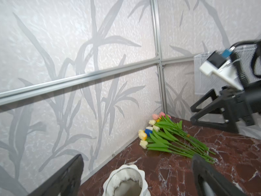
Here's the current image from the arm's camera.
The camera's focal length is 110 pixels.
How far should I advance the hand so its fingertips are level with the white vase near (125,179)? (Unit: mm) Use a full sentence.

Along where the gripper points, the separation between its tips and the white vase near (125,179) is 56mm.

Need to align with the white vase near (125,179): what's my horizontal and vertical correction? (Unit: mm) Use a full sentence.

In the wrist camera view, aligning the jaws with the white vase near (125,179) takes a move of 21mm left and 130mm down.

